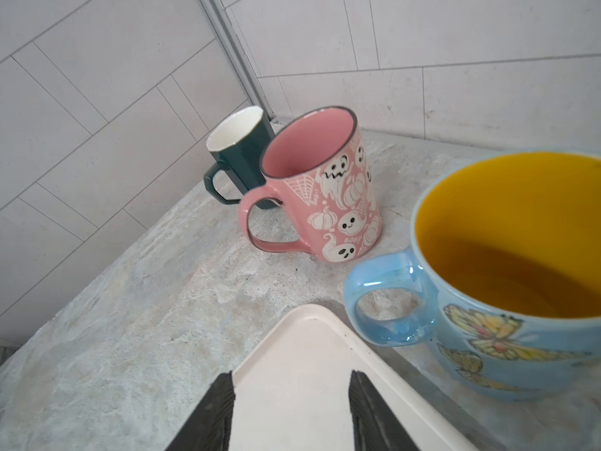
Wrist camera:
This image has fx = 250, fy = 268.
viewer distance to the spot at pixel (476, 20)	25.3 centimeters
depth of the blue mug at (508, 335)	9.7 centimeters
camera range to the spot at pixel (258, 259)	32.7 centimeters
distance camera to the pink mug at (335, 196)	20.6 centimeters
extra depth of the spot at pixel (254, 166) over the spot at pixel (308, 330)	8.5 centimeters
